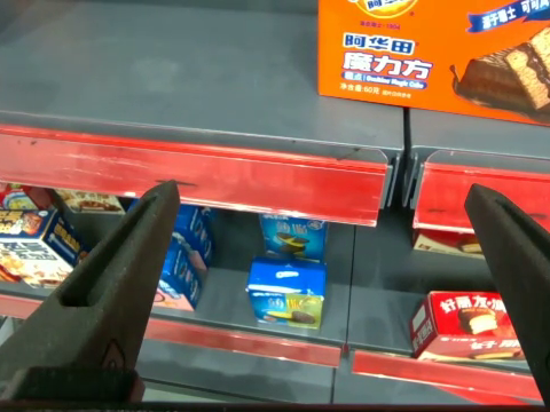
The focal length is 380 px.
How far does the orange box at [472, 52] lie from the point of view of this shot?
19.1 centimetres
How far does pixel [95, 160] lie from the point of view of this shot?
25.2 centimetres
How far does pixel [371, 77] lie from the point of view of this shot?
22.0 centimetres
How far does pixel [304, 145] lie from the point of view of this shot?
22.4 centimetres
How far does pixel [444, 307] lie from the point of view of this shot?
45.4 centimetres
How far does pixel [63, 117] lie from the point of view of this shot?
24.8 centimetres
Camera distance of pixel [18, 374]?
6.3 centimetres
